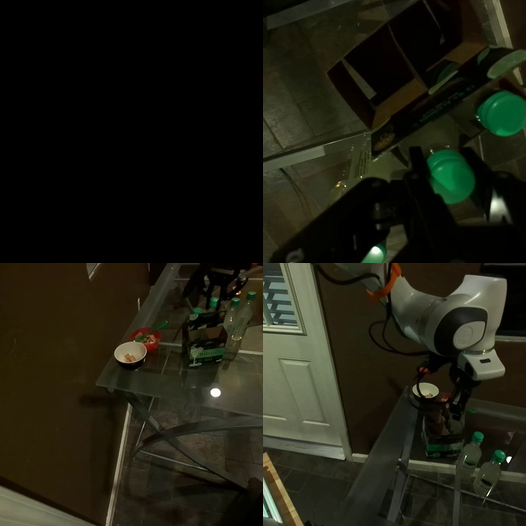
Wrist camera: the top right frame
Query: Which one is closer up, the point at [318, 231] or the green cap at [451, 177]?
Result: point at [318, 231]
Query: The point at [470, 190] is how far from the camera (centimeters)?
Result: 13.5
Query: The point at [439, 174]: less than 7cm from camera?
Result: no
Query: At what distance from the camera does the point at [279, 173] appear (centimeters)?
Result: 37.2
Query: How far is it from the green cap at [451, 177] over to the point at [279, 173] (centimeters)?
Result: 30.6
